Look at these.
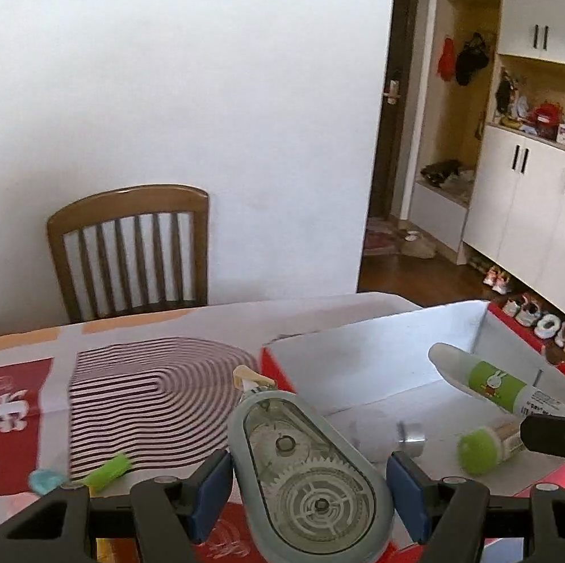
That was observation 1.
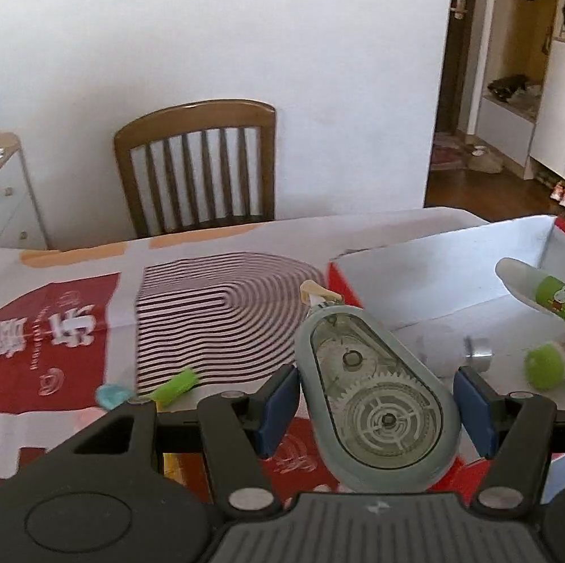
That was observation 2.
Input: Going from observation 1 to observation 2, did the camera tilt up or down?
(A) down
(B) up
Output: A
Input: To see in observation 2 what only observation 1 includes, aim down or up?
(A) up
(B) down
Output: A
